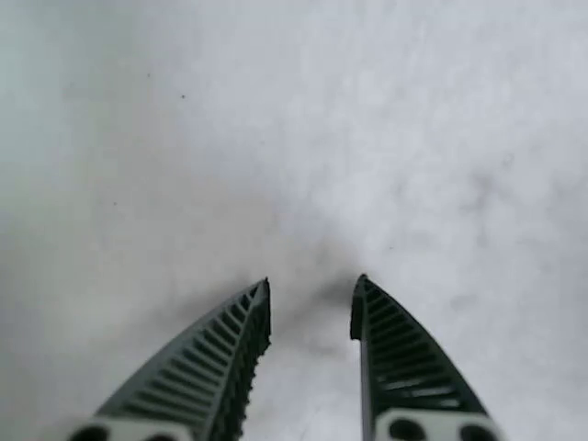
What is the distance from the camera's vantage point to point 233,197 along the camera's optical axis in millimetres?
130

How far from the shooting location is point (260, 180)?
5.08 inches

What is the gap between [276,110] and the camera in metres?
0.128

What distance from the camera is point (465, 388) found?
0.266ft

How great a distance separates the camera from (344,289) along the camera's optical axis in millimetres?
129

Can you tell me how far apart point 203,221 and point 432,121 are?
0.250ft

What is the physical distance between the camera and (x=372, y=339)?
0.097 meters

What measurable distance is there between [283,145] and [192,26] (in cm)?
4.7

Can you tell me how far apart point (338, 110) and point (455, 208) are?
0.046m

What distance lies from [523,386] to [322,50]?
4.63 inches

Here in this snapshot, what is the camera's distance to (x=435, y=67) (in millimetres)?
124

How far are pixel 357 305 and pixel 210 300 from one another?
48 mm

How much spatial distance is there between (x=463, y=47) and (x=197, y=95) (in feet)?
0.266

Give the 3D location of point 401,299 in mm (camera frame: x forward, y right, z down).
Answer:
(127, 33, 24)

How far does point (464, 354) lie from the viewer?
4.97 inches

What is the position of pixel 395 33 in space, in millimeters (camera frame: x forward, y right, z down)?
(124, 30, -56)

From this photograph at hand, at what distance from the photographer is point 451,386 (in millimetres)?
82

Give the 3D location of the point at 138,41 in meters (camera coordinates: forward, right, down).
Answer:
(0.131, -0.049, -0.056)
